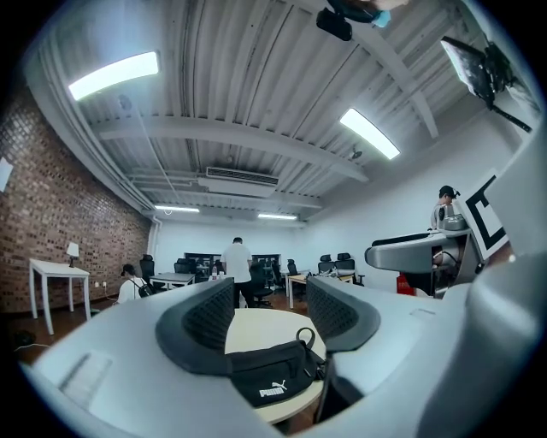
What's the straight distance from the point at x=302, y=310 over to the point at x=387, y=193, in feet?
10.2

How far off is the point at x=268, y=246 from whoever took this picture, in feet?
16.0

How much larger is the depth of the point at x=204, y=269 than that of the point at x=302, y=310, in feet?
5.0

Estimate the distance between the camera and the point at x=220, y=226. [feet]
14.7

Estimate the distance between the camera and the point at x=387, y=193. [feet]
7.1

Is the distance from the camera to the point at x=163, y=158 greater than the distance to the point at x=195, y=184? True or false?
false

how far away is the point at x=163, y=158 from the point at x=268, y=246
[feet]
13.8

